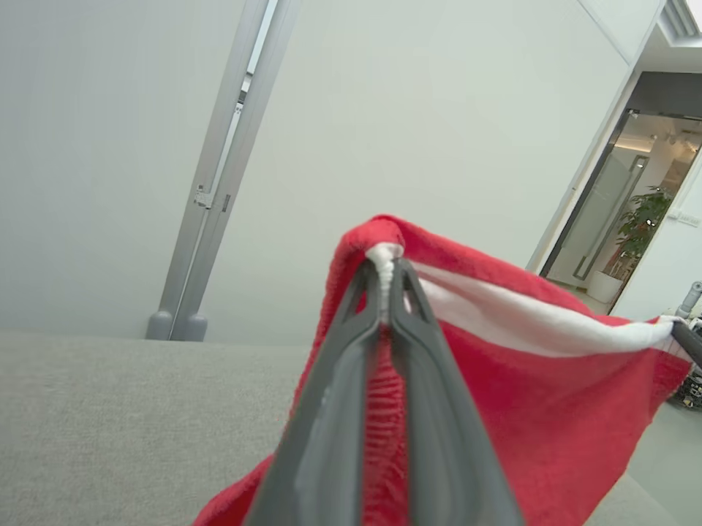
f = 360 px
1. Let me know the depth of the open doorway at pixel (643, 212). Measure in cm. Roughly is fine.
329
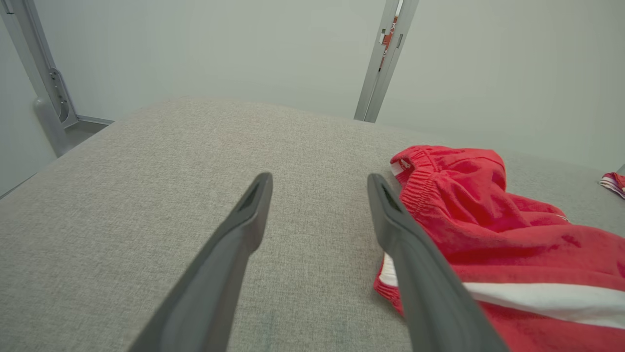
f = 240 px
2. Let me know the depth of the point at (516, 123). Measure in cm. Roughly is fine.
72
